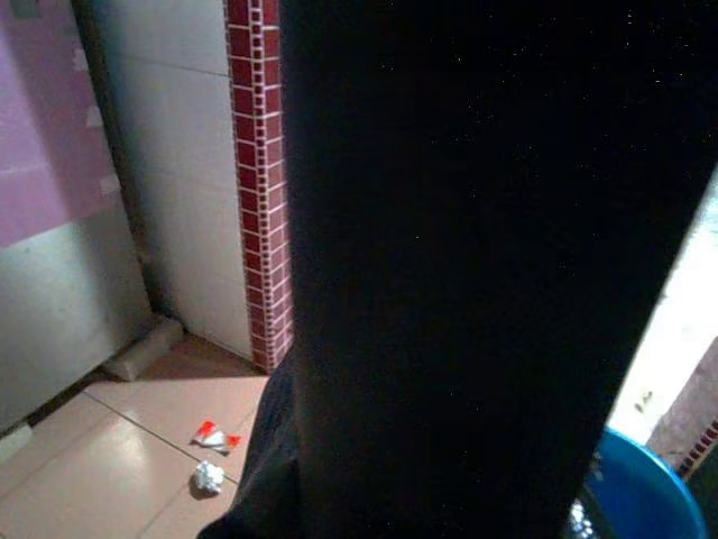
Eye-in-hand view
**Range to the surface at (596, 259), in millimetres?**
around 60 millimetres

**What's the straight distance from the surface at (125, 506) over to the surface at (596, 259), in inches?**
around 40.9 inches

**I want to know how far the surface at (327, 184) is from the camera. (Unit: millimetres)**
around 62 millimetres

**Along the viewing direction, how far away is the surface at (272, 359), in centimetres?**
around 111.8 centimetres

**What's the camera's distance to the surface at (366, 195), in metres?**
around 0.061 metres

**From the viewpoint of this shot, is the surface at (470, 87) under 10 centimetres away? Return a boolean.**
true

